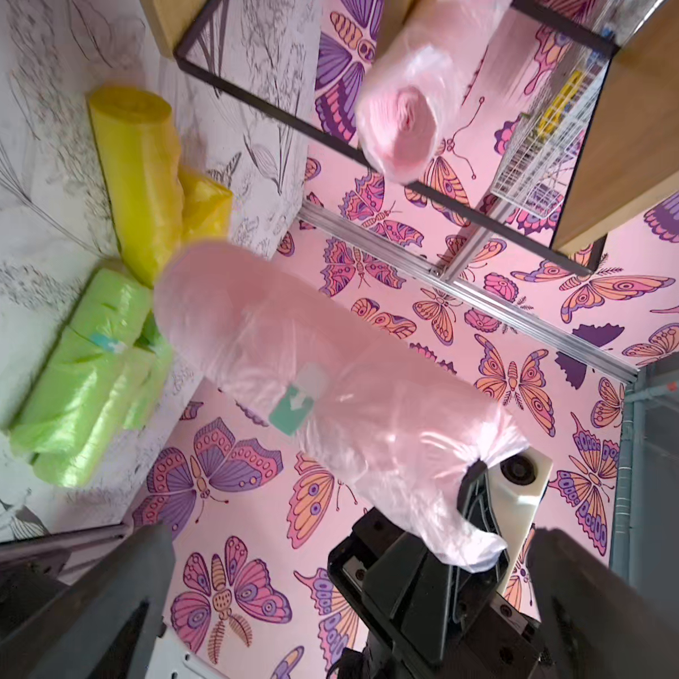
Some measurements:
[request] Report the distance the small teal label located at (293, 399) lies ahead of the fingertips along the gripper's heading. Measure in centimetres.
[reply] approximately 5.3 cm
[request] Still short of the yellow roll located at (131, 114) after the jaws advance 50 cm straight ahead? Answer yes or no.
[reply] no
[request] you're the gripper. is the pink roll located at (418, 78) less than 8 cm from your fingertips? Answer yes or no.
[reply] no
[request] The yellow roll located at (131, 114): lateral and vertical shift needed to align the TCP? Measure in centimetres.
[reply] 14.4 cm left, 9.5 cm up
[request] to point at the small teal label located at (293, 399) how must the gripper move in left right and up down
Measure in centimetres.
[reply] 2.2 cm left, 0.4 cm up
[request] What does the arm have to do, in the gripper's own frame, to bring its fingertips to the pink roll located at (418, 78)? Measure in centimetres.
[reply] 2.9 cm right, 10.6 cm up, 13.7 cm forward
